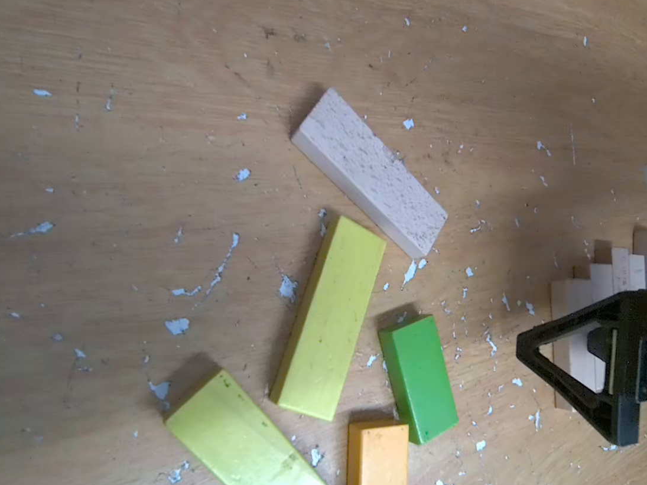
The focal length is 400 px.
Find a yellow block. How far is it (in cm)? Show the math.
Position in the image: (338, 289)
Opposite edges: (300, 412), (361, 227)
Size in the image = √((361 − 300)² + (412 − 227)²) = 195 px
True size ≈ 8.8 cm
Distance from the camera = focal length × true size / size in the image = 400 × 8.8 / 195 = 18.1 cm
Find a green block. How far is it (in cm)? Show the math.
Position in the image: (409, 344)
Opposite edges: (406, 324), (434, 436)
Size in the image = √((434 − 406)² + (436 − 324)²) = 115 px
True size ≈ 6.0 cm
Distance from the camera = focal length × true size / size in the image = 400 × 6.0 / 115 = 20.9 cm
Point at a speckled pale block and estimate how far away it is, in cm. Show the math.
Position in the image: (335, 139)
Opposite edges: (310, 112), (433, 243)
Size in the image = √((433 − 310)² + (243 − 112)²) = 180 px
True size ≈ 8.9 cm
Distance from the camera = focal length × true size / size in the image = 400 × 8.9 / 180 = 19.8 cm
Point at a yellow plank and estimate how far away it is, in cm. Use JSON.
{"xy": [220, 425], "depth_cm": 16.2}
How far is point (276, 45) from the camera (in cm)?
19.3
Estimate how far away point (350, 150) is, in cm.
19.8
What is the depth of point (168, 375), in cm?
16.5
